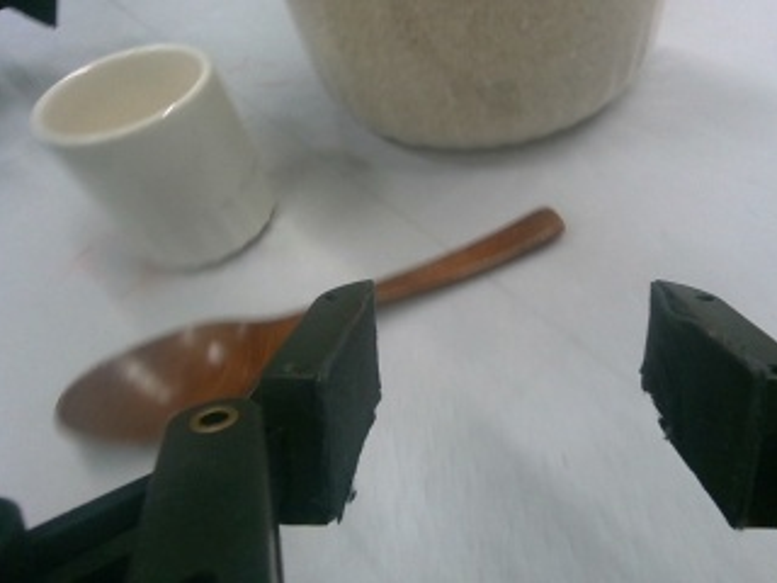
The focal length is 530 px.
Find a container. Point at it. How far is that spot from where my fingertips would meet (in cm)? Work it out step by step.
Where the fingertips would meet: at (506, 331), depth: about 11.2 cm
Container: at (474, 66), depth: about 19.4 cm
Ahead = object depth - fingertip depth = 19.4 - 11.2 = 8.2 cm
Right of the fingertips: about -0.5 cm
Down from the fingertips: about -9.2 cm
Total distance = sqrt(ahead^2 + right^2 + down^2) = sqrt(8.2^2 + (-0.5)^2 + (-9.2)^2) = 12.3 cm
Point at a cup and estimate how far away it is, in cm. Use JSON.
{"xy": [159, 151], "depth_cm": 17.7}
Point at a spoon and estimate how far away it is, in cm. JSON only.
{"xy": [256, 346], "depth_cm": 17.9}
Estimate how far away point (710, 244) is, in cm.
19.9
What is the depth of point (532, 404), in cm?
16.7
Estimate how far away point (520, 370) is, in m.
0.175
